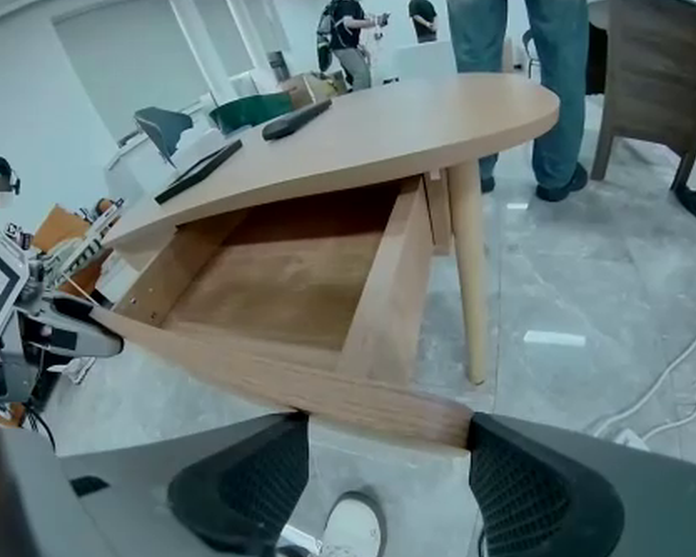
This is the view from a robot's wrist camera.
So is the surface at x=484, y=135 further from the camera than 13 in, would you say?
No
I'm wondering how far the surface at x=493, y=309 is from the surface at x=264, y=184. Round it.
21 in
Give me the range from the camera to the surface at x=506, y=159. Round it.
38 in
Identify the one closer to the camera: the surface at x=383, y=214 or the surface at x=249, y=75.
The surface at x=383, y=214
